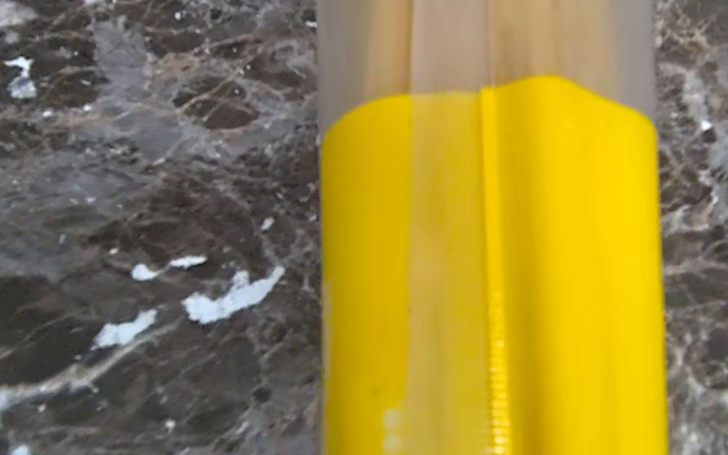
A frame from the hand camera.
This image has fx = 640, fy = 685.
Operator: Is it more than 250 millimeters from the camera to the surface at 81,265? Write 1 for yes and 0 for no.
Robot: 0
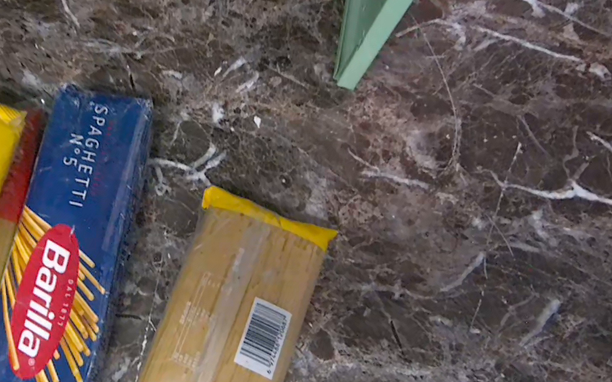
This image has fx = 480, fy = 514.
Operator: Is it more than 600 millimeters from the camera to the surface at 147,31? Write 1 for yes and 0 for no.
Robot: 0
